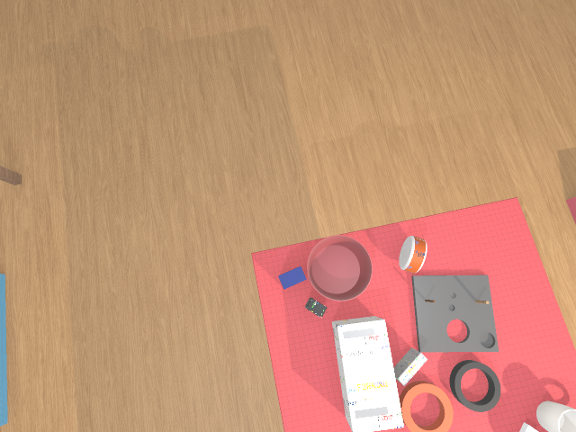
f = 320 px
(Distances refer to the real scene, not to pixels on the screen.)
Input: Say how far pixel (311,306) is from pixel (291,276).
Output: About 79 millimeters
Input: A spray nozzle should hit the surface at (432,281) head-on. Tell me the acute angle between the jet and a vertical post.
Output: About 0 degrees
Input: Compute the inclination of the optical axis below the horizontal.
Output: About 77 degrees
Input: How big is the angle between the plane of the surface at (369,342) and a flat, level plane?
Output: About 0 degrees
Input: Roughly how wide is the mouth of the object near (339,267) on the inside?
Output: About 145 millimeters
